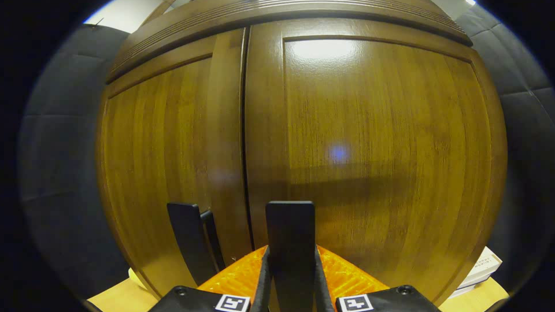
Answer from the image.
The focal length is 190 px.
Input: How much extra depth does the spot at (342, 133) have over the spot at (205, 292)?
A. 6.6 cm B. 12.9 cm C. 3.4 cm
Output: A
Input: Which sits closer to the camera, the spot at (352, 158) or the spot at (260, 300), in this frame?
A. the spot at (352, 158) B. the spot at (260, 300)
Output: B
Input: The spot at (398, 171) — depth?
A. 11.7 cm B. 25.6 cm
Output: A
